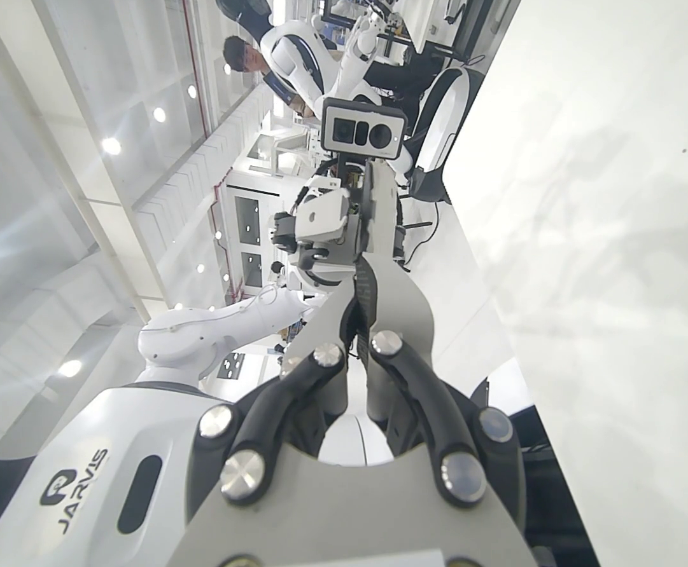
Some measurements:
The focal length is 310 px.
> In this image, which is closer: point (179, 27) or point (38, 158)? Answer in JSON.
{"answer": "point (38, 158)"}
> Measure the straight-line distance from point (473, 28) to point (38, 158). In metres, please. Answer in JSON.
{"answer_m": 4.23}
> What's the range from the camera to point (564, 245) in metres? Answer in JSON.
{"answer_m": 0.23}
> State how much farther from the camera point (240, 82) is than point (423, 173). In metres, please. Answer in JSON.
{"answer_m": 3.74}
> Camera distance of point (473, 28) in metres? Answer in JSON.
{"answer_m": 1.74}
